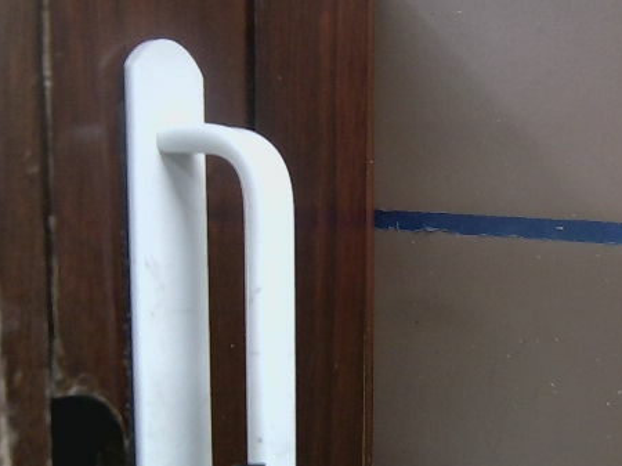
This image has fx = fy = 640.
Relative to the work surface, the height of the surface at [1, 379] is twenty-one centimetres.
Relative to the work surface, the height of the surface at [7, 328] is twenty-one centimetres.
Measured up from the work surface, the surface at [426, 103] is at zero centimetres.
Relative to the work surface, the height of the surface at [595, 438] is zero centimetres.
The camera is thirty centimetres above the work surface.
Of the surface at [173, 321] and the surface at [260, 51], the surface at [173, 321] is higher.
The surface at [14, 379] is twenty-one centimetres above the work surface.
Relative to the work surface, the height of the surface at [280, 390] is sixteen centimetres.
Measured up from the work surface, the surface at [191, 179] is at fifteen centimetres.
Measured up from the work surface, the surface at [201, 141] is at sixteen centimetres.
